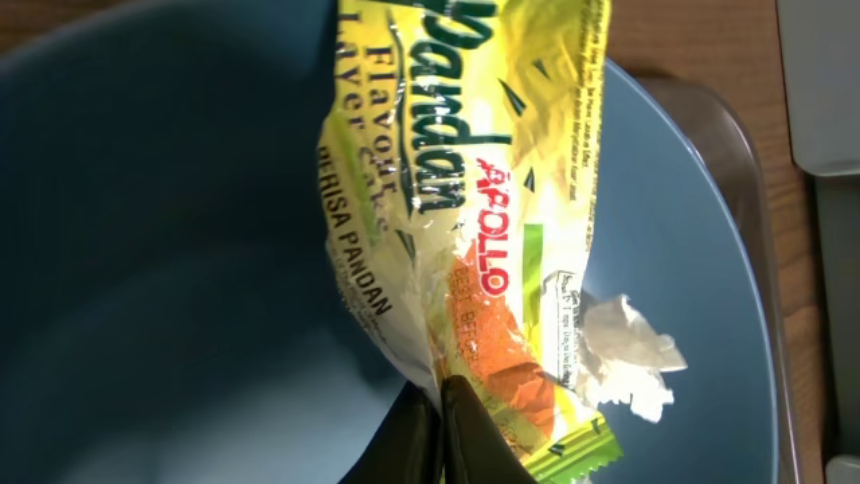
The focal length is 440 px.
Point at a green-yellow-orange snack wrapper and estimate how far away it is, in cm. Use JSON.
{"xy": [461, 139], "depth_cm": 8.5}
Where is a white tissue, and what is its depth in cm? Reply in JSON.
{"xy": [632, 354], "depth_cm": 12.2}
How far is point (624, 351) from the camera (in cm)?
12.2
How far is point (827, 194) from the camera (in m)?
0.230
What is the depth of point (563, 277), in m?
0.097
